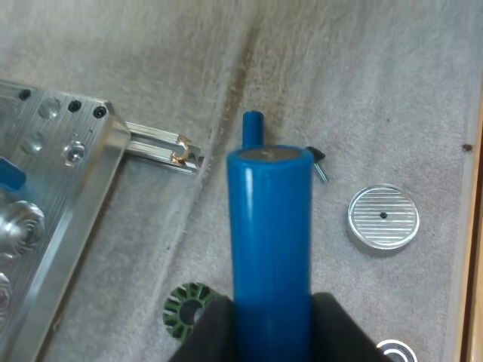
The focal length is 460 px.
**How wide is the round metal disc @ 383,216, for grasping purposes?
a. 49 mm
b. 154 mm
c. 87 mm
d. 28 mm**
a

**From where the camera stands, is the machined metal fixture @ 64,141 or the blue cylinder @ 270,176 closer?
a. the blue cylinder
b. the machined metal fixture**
a

